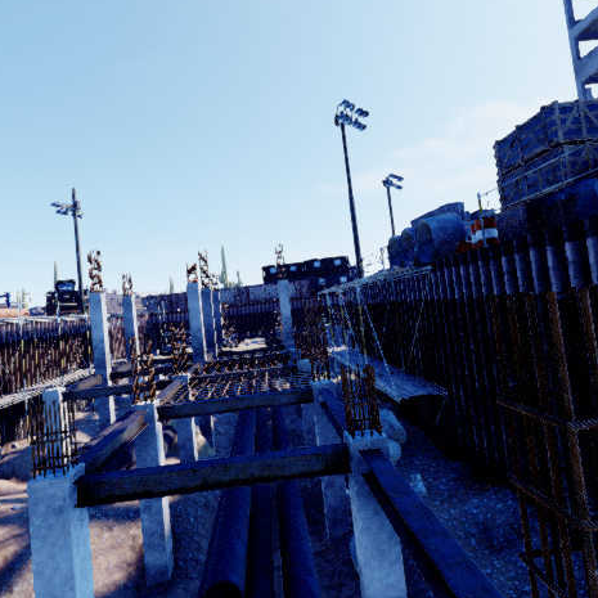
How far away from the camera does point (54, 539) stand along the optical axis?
6242 millimetres

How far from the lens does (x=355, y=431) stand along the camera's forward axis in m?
7.17

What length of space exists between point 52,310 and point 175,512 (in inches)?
1243

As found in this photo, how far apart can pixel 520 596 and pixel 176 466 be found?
22.0 ft

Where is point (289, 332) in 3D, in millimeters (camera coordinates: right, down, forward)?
(-640, 2079, 26620)

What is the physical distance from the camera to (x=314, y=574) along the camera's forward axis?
8.25m

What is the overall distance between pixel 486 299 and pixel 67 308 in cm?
3898

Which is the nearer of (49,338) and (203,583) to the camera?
(203,583)

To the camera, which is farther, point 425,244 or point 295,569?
point 425,244

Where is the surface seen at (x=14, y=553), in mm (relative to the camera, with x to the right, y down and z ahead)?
(-8280, 7365, 11916)

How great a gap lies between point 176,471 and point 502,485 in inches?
340

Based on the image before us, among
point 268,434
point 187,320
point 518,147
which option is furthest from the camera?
point 187,320

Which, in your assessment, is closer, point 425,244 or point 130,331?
point 425,244

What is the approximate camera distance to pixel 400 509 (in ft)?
15.6

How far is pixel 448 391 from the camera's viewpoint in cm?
1353

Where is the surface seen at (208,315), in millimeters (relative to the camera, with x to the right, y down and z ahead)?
(-5820, 1004, 26184)

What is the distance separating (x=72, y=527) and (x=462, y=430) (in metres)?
10.7

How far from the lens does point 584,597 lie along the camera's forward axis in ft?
24.5

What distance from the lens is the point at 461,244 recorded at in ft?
44.8

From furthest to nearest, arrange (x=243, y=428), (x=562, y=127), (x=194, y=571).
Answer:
(x=243, y=428) → (x=194, y=571) → (x=562, y=127)

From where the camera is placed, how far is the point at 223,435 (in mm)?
24381

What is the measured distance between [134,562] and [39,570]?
21.7 ft

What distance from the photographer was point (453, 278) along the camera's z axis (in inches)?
480
